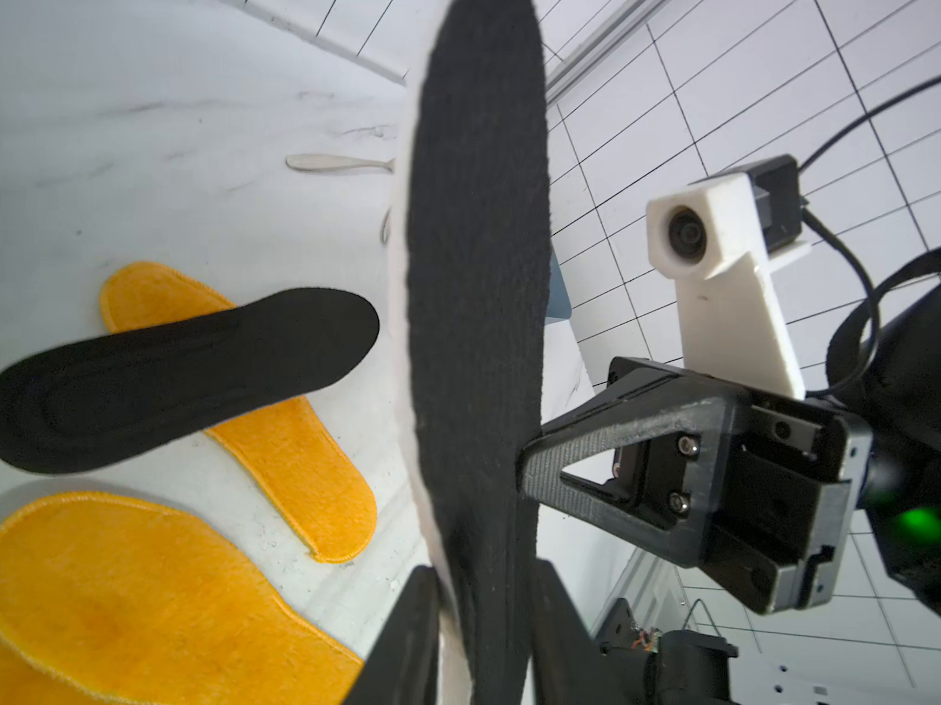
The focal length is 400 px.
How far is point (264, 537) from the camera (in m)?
0.269
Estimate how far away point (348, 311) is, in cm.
34.8
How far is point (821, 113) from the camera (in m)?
0.502
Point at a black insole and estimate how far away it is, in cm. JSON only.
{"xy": [98, 400], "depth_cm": 21.4}
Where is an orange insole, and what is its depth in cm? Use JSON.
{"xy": [279, 439], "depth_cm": 28.7}
